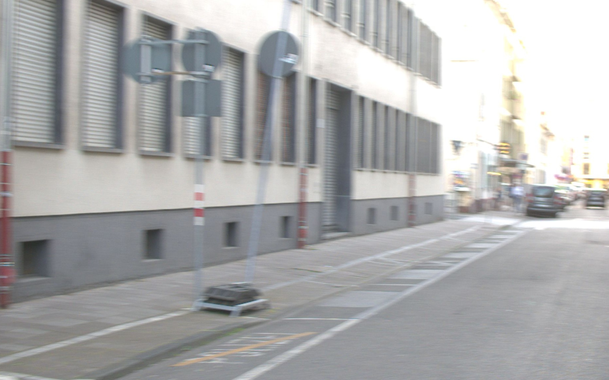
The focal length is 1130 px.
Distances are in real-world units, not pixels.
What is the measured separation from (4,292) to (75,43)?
3324 millimetres

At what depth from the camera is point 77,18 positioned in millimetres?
14000

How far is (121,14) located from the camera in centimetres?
1559

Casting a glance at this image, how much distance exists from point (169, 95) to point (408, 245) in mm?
11786

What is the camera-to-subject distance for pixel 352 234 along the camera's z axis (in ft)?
94.8

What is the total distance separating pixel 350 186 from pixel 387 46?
5.17m

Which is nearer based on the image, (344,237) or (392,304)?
(392,304)

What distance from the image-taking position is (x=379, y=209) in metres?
32.4

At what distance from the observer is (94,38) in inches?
574

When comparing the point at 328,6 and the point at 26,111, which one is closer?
the point at 26,111

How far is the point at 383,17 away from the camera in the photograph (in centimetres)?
3315

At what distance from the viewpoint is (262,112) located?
2144 cm

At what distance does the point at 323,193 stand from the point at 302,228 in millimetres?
1781

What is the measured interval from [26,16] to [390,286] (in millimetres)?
6849

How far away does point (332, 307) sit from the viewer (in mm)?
14078

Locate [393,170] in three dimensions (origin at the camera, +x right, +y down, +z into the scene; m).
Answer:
(2.69, -0.59, 34.19)

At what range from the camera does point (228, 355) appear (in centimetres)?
1010

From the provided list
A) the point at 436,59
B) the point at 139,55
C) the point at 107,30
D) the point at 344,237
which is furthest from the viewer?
the point at 436,59

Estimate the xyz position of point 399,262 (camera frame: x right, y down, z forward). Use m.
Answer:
(1.91, 1.44, 22.68)

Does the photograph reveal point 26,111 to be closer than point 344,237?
Yes

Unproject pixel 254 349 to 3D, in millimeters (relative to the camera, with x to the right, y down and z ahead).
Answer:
(-464, 1454, 10400)

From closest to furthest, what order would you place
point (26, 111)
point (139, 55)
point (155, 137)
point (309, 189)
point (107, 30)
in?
1. point (26, 111)
2. point (139, 55)
3. point (107, 30)
4. point (155, 137)
5. point (309, 189)

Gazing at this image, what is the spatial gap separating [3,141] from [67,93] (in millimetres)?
1693
